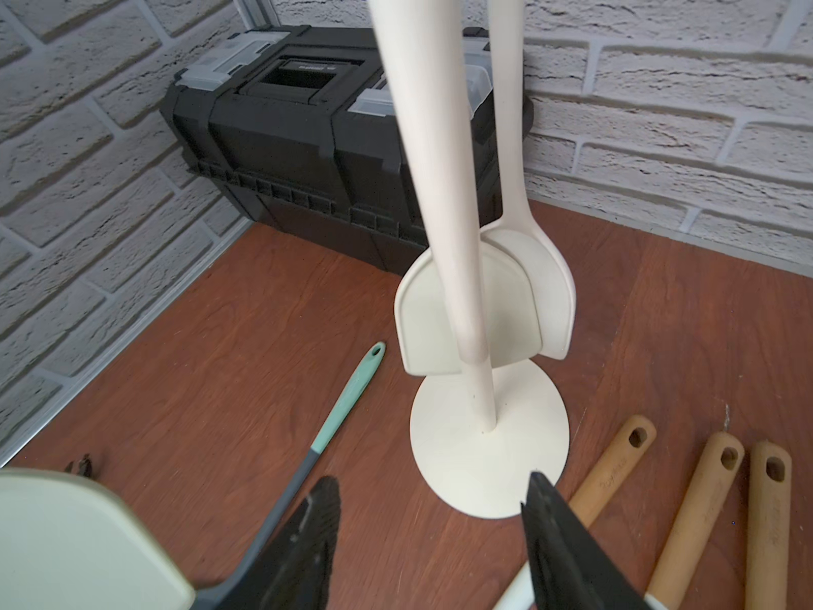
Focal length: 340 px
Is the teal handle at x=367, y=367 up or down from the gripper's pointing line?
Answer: Down
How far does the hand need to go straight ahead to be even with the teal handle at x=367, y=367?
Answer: 22.4 cm
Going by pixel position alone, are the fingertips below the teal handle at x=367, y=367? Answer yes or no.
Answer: Yes
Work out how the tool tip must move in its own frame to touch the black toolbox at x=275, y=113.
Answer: Left: 15.5 cm; up: 9.0 cm; forward: 30.8 cm
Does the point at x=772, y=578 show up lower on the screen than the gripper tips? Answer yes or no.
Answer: Yes
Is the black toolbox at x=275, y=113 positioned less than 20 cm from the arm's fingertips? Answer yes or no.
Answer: No
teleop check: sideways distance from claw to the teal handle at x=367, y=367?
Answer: Left: 7.0 cm
